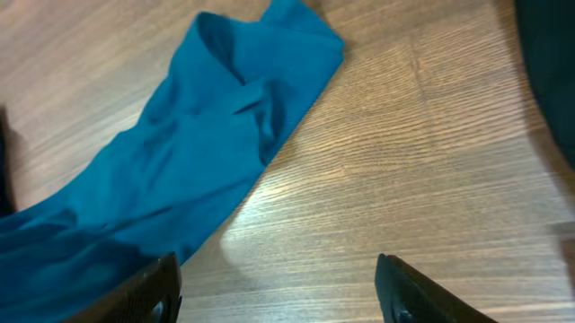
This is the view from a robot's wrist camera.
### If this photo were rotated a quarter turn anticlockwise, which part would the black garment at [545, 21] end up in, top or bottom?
Top.

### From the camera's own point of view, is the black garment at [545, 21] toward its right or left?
Right.

